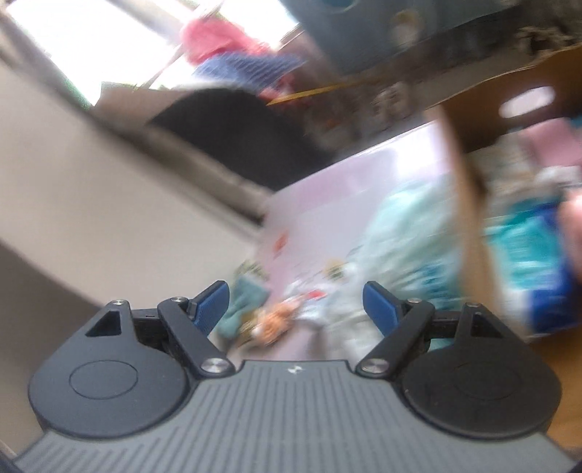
From the lens, pixel 74,229 is about 37.9 cm away.
Seen from the camera, pixel 356,35 lies at a depth of 102.8 cm.
In the real scene, pixel 407,344 and pixel 491,48 are separated by 154.5 cm, point to point.
Relative to the camera, pixel 491,48 sits at a depth of 85.1 cm.
